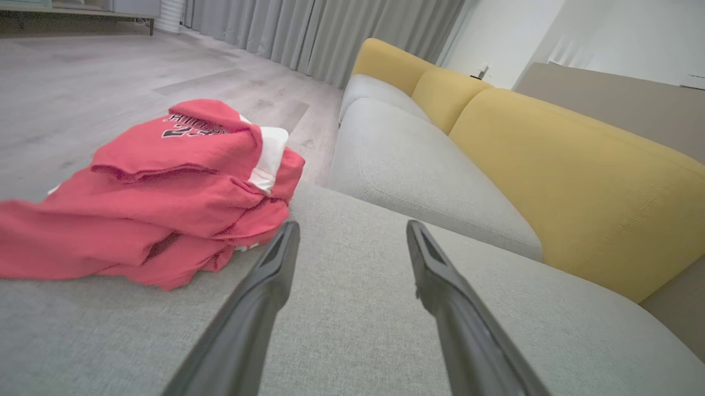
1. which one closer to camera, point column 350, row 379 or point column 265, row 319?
point column 265, row 319
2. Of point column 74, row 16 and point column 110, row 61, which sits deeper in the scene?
point column 74, row 16
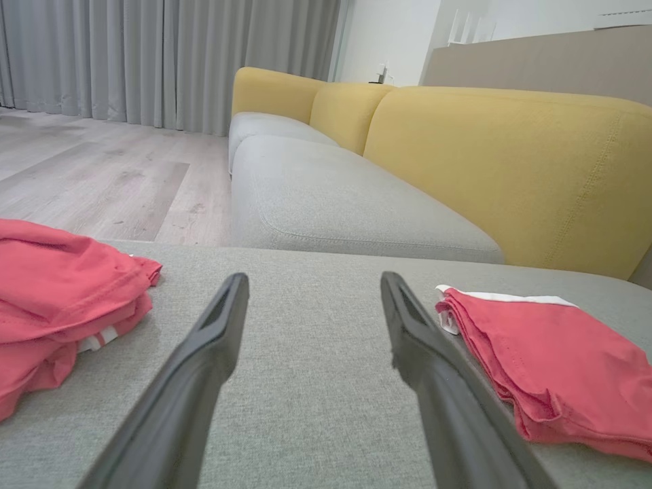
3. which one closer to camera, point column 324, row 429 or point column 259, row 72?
point column 324, row 429
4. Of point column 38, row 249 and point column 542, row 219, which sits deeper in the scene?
point column 542, row 219
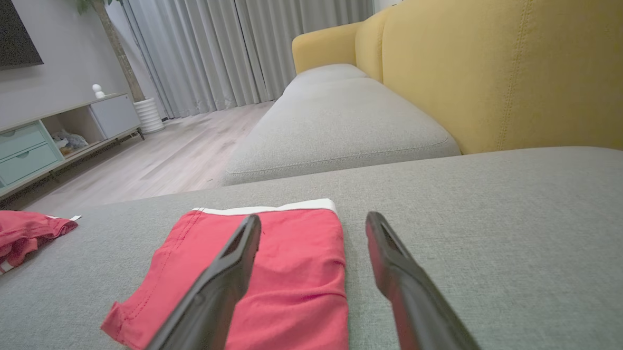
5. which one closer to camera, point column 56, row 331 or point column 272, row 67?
point column 56, row 331
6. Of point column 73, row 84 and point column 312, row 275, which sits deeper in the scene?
point column 73, row 84
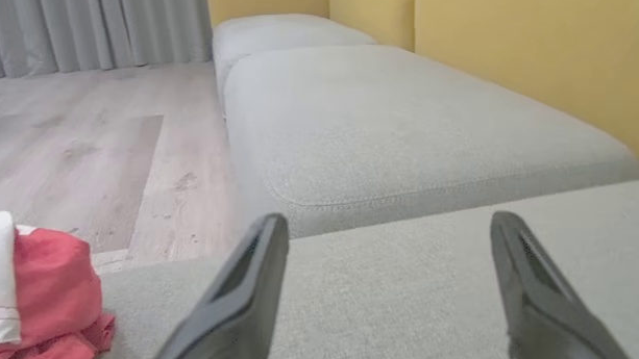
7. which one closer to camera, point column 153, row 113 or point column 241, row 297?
point column 241, row 297
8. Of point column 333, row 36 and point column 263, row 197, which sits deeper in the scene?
point column 333, row 36
